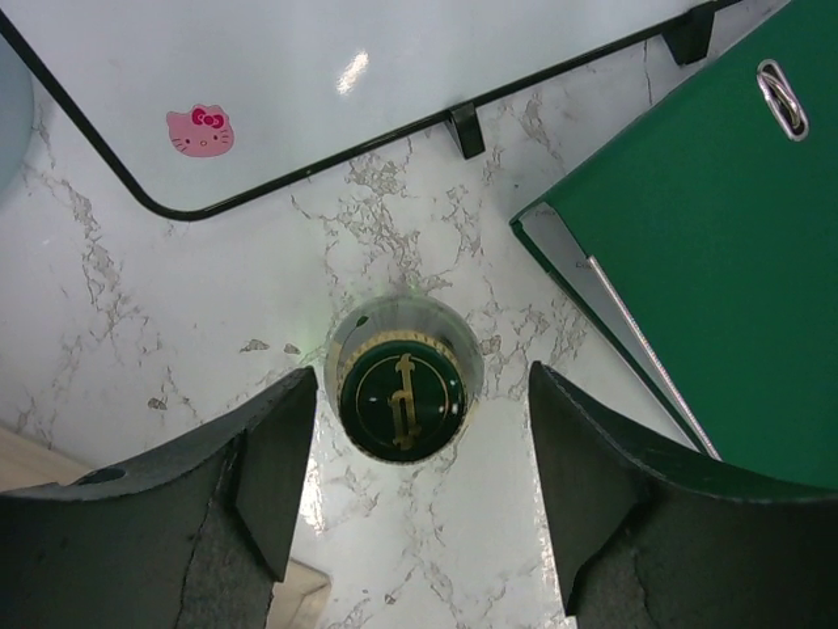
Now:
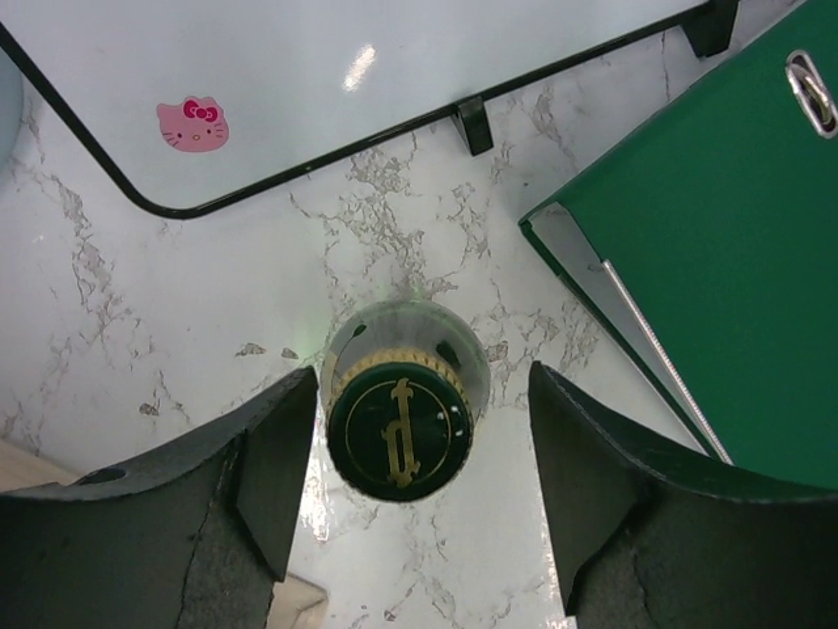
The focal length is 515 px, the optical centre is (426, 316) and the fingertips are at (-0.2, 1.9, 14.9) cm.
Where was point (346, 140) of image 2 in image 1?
[344, 145]
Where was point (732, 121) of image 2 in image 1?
[709, 125]
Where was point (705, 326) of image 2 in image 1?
[687, 322]
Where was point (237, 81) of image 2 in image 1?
[241, 89]
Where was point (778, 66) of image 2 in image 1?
[750, 73]
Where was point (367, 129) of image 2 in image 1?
[364, 134]
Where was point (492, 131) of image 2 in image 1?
[484, 136]
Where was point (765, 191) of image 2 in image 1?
[740, 192]
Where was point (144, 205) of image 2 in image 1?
[153, 207]
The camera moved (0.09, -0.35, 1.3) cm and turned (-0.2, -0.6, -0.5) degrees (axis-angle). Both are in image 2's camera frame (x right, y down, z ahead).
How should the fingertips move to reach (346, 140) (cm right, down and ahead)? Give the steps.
In image 1: (344, 145)
Lens distortion: small
Without the rotation = (344, 145) rotated by (0.2, 0.6, 0.5) degrees = (351, 143)
Disparity in x = 351 − 346 = 5 px, too small to triangulate
Depth by eye ≈ 25.5 cm
Right of the camera = (x − centre x) × depth ÷ focal length = (346 − 426) × 25.5 ÷ 515 = -4.0 cm
Down from the camera = (y − centre y) × depth ÷ focal length = (140 − 316) × 25.5 ÷ 515 = -8.7 cm
Offset = (right, down, depth) − fingertips = (-4.0, -8.7, 25.5) − (-0.2, 1.9, 14.9) = (-3.8, -10.6, 10.6) cm
Between the fingers? no
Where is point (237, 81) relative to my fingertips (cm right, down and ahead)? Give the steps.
In image 1: (241, 89)
Lens distortion: small
Without the rotation = (241, 89) rotated by (0.2, 0.6, 0.5) degrees = (249, 86)
Disparity in x = 249 − 237 = 12 px
Pixels from centre = 249 − 426 = -177 px
Depth = (focal length × move right − pixels from centre × move ahead) ÷ disparity = (515 × 0.09 − (-177) × 1.3) ÷ 12 = (46.35 − (-230.1)) ÷ 12 = 276.45 ÷ 12 = 23.0 cm
Right of the camera = (x − centre x) × depth ÷ focal length = (237 − 426) × 23.0 ÷ 515 = -8.4 cm
Down from the camera = (y − centre y) × depth ÷ focal length = (81 − 316) × 23.0 ÷ 515 = -10.5 cm
Offset = (right, down, depth) − fingertips = (-8.4, -10.5, 23.0) − (-0.2, 1.9, 14.9) = (-8.2, -12.4, 8.1) cm
Between the fingers? no
